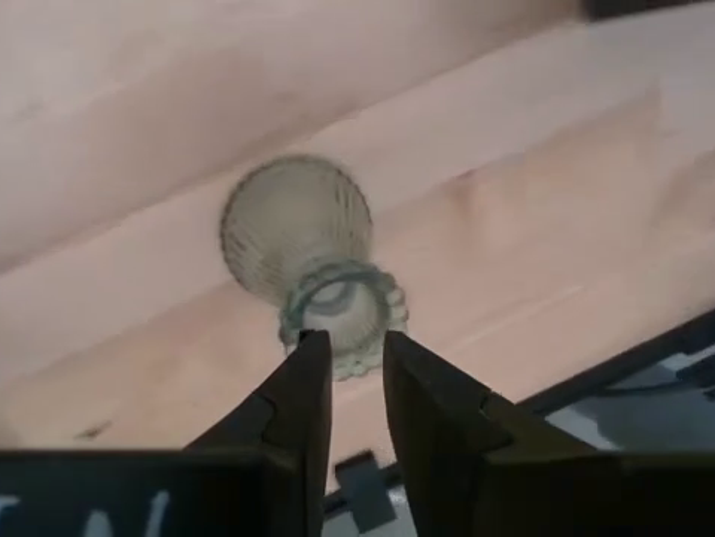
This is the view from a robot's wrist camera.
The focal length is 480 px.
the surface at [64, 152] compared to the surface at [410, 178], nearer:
the surface at [64, 152]
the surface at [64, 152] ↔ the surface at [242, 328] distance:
10.9 centimeters
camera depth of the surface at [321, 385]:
7.8 centimeters
